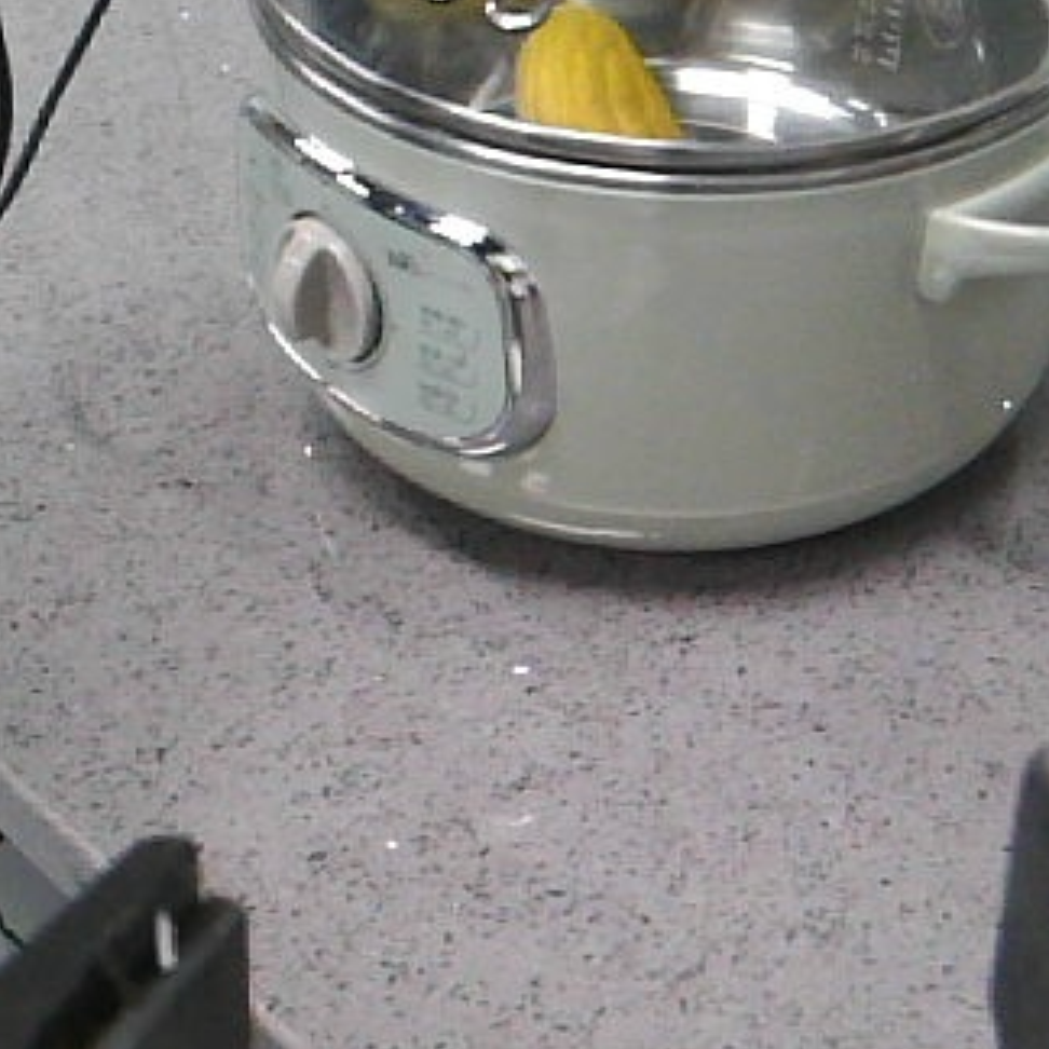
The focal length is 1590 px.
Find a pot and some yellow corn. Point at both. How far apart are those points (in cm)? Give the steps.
Pot: pixel (691, 315), depth ≈ 37.8 cm
Yellow corn: pixel (594, 76), depth ≈ 47.8 cm
Difference across the image ≈ 8.6 cm
Depth difference = 47.8 − 37.8 = 10.0 cm
Straight-line distance = √(difference across the image² + depth difference²) = √(8.6² + 10.0²) = 13.2 cm
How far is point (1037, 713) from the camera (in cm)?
42.1
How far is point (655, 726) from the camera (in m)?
0.416
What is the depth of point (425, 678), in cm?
42.7
